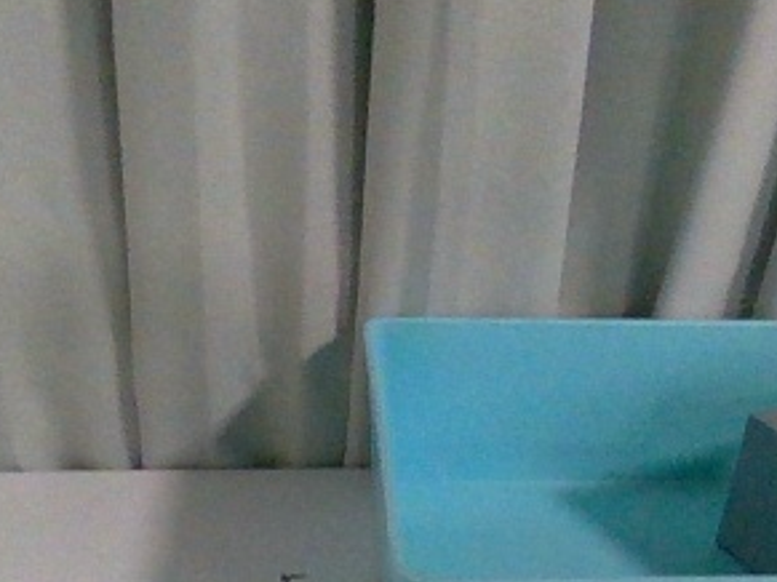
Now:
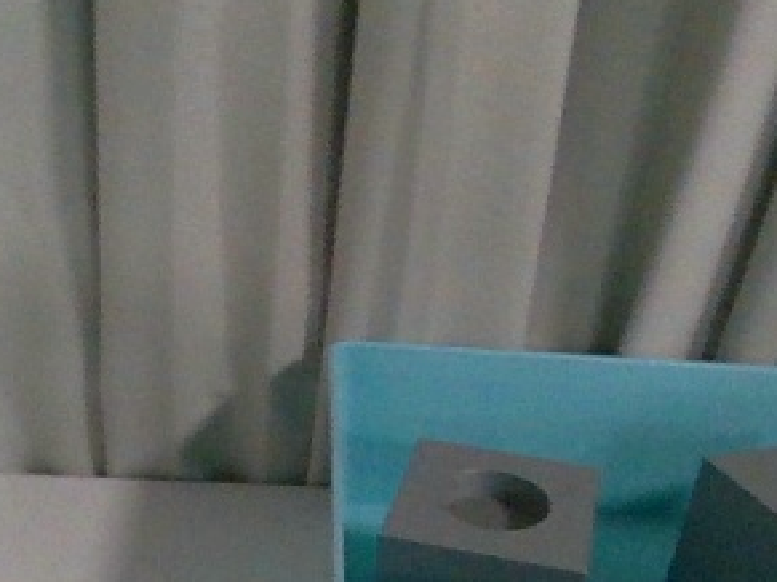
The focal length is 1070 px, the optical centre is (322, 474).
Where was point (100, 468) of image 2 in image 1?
[137, 460]
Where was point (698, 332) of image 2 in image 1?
[734, 291]
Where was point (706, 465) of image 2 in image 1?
[753, 422]
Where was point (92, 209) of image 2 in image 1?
[117, 199]
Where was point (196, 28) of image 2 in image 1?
[215, 8]
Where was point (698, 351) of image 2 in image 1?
[735, 311]
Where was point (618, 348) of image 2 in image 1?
[653, 312]
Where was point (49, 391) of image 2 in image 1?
[82, 386]
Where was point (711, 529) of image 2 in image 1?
[761, 489]
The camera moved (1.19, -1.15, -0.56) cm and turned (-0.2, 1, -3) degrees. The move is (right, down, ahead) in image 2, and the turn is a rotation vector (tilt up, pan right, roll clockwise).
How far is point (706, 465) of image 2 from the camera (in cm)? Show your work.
In image 1: (753, 422)
Lens distortion: small
With the camera's turn undone = (753, 422) rotated by (0.2, -1, 3) degrees = (734, 441)
Shift in x = 734 - 706 = 28 px
Pixels from centre = 734 - 322 = 412 px
Depth = (focal length · move right - pixels from centre · move ahead) / shift = (1070 · 1.19 - 412 · (-0.56)) / 28 = (1273.3 - (-230.72)) / 28 = 1504.02 / 28 = 53.7 cm
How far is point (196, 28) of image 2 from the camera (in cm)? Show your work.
In image 1: (215, 8)
Lens distortion: small
With the camera's turn undone = (215, 8) rotated by (0.2, -1, 3) degrees = (221, -3)
Shift in y = -3 - 28 = -31 px
Pixels from centre = -3 - 474 = -477 px
Depth = (focal length · move down - pixels from centre · move ahead) / shift = (1070 · (-1.15) - (-477) · (-0.56)) / (-31) = (-1230.5 - 267.12) / (-31) = -1497.62 / (-31) = 48.3 cm
